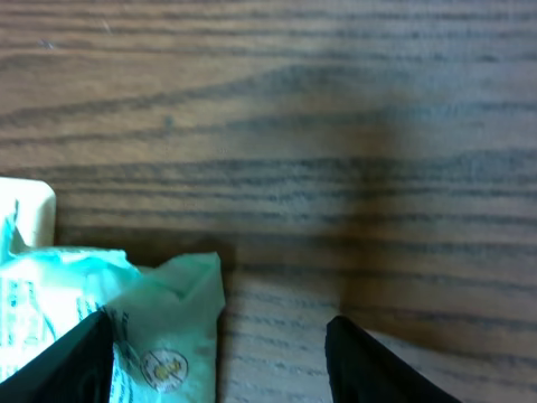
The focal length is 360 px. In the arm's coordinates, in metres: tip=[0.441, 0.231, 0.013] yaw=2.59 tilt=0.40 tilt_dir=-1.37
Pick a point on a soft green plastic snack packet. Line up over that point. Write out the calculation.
Soft green plastic snack packet: pixel (161, 302)
Where the gripper would land: (246, 303)
Gap right in the image: about -0.015 m
Gap up in the image: about 0.011 m
Image right, in the arm's axes = (cos(yaw), sin(yaw)) = (cos(2.59), sin(2.59)) = (-0.852, 0.524)
Image up, in the arm's axes = (-sin(yaw), cos(yaw)) = (-0.524, -0.852)
Move = gap right * image right + gap up * image up = -0.015 * (-0.852, 0.524) + 0.011 * (-0.524, -0.852) = (0.007, -0.017) m
Target = tip + move = (0.441, 0.231) + (0.007, -0.017) = (0.448, 0.214) m
Length of the move = sqrt(0.007^2 + (-0.017)^2) = 0.018 m
Lined up to begin with (within 0.02 m)? 0.018 < 0.02, so yes
